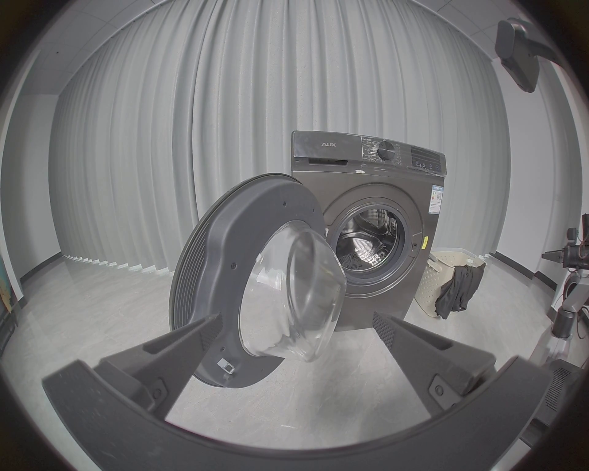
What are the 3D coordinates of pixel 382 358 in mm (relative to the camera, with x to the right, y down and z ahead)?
(390, 547, 536)

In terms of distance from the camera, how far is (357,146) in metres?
0.435

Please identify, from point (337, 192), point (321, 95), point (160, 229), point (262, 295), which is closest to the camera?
point (262, 295)

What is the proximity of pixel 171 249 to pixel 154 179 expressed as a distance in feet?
1.795

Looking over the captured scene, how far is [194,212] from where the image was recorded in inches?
38.92

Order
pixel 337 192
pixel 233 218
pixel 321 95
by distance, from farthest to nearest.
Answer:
pixel 321 95 → pixel 337 192 → pixel 233 218

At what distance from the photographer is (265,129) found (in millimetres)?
897

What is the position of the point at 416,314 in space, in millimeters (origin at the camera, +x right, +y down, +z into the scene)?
(729, 475, 743)

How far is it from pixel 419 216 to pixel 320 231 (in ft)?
1.361

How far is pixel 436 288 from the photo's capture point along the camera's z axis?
0.666 metres

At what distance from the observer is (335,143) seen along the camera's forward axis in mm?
435

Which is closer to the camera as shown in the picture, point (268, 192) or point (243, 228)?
point (243, 228)

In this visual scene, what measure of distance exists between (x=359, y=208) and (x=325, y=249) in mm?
254

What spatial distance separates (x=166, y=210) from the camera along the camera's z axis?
95.8cm

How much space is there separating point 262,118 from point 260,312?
1069mm

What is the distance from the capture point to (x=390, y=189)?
1.592ft

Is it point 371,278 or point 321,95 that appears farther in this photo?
point 321,95

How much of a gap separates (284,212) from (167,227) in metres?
1.191

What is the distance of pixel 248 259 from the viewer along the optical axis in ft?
0.670

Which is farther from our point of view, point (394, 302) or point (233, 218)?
point (394, 302)

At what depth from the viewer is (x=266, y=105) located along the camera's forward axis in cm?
83.2

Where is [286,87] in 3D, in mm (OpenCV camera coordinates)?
(-48, -891, 752)

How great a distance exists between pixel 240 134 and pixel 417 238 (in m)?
1.087
